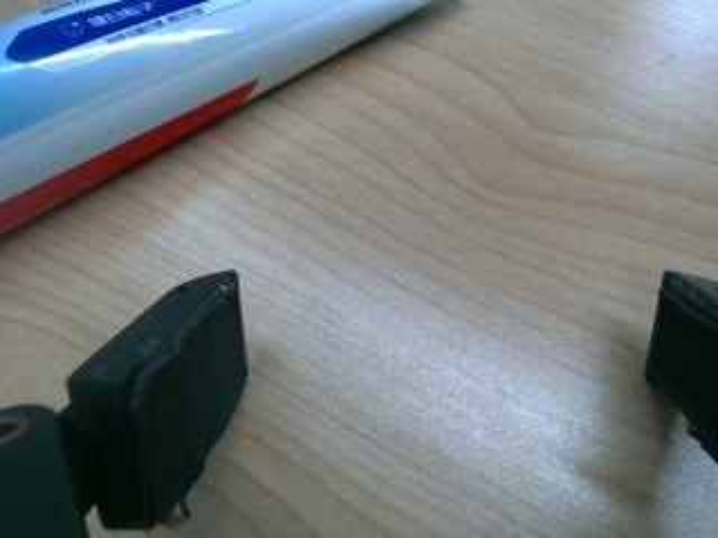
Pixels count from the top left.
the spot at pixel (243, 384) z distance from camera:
4.0in
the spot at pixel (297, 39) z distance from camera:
5.1in
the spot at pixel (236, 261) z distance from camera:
4.7in
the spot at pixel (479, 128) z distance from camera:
5.2in
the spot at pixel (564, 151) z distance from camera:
4.9in
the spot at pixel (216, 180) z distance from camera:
5.1in
